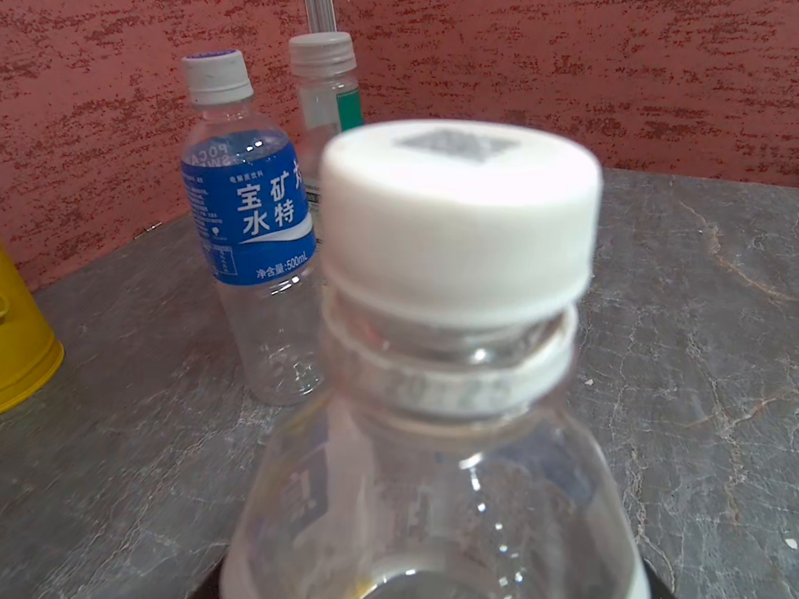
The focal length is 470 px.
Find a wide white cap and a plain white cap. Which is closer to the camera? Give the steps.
Wide white cap: at (214, 70), depth ≈ 23.4 cm
Plain white cap: at (320, 50), depth ≈ 28.3 cm
Depths: 23.4 < 28.3
Closer: wide white cap
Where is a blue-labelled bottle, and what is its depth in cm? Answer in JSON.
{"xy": [237, 162], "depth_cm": 24.2}
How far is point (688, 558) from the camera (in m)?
0.227
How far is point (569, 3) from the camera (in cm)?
63.0
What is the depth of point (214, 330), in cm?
39.7
